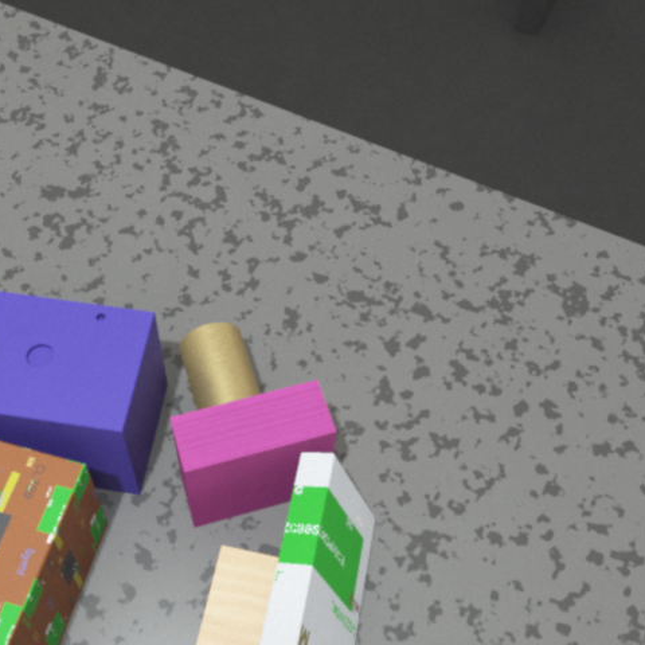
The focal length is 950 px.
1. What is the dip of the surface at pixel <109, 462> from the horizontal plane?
Approx. 90°
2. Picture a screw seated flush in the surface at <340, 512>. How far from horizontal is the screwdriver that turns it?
Approx. 21°
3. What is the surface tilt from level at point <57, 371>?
Approx. 1°
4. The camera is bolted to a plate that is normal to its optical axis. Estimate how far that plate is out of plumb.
Approx. 57°
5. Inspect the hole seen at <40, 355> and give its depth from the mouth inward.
Approx. 0.3 cm
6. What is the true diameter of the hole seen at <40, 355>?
Approx. 1.4 cm
